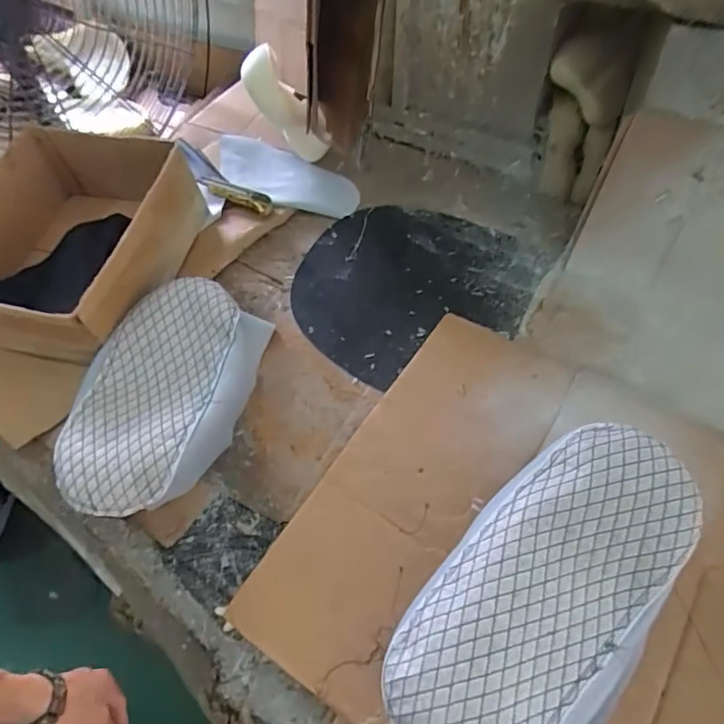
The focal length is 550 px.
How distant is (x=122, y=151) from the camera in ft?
2.764

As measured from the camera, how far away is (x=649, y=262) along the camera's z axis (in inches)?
31.79

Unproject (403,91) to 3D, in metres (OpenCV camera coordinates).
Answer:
(0.075, -0.485, 0.990)

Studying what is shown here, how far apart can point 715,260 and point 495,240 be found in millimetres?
309

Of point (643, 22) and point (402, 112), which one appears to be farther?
point (402, 112)

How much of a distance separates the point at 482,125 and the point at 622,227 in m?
0.318

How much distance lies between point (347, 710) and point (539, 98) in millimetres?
909

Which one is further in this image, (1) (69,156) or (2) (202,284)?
(1) (69,156)

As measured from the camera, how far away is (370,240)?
34.96 inches

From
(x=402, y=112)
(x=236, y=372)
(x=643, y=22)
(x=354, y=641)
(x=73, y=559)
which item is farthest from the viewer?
(x=73, y=559)

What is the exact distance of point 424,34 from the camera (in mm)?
918

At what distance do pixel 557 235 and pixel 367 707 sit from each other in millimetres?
724

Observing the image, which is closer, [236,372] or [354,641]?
[354,641]

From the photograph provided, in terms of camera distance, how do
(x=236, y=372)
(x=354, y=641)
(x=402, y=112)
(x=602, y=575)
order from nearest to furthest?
(x=602, y=575)
(x=354, y=641)
(x=236, y=372)
(x=402, y=112)

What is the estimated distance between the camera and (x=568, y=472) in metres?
0.501

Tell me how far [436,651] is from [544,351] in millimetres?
457

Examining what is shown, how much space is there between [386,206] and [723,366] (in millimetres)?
559

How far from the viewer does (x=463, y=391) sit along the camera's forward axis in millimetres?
744

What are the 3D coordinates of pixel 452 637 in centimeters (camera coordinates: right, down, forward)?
(7.4, 22.6, 45.2)

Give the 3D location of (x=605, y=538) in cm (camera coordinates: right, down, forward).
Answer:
(21.0, 15.3, 47.7)

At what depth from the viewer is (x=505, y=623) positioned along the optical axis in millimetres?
449

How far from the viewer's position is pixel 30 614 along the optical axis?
4.237 feet

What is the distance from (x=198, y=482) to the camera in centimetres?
69.0
